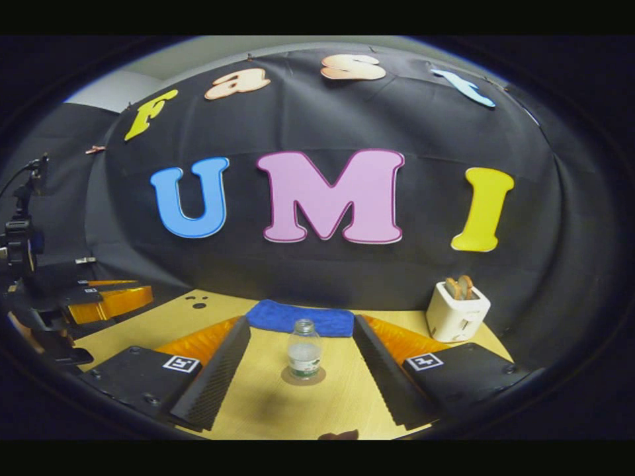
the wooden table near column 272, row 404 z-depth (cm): 31.9
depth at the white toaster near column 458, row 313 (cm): 46.6
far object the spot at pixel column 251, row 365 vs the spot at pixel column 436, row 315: spot at pixel column 436, row 315
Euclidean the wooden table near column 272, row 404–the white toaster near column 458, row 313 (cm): 52.6
